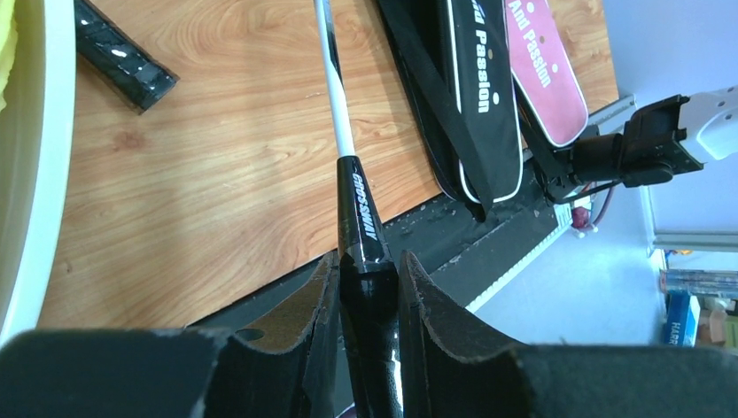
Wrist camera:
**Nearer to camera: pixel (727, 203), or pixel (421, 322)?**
Pixel (421, 322)

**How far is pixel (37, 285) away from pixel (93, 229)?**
3.3 inches

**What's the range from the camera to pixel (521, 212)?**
18.1 inches

